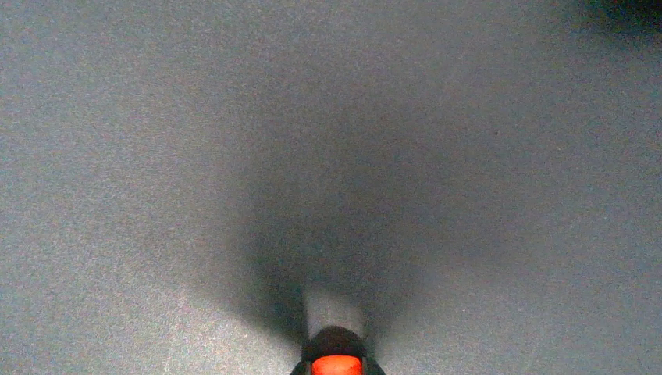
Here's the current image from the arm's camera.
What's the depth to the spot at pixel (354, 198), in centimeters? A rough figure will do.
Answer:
Somewhere near 10 cm.
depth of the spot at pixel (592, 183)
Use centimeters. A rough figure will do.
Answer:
The depth is 10 cm.
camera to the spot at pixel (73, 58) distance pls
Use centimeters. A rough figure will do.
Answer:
It's 9 cm away.
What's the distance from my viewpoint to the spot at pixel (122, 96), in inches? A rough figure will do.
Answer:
Close to 4 in.
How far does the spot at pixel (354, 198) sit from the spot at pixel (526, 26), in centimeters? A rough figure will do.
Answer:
Just about 7 cm.
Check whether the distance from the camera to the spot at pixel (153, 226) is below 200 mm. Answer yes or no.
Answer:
yes
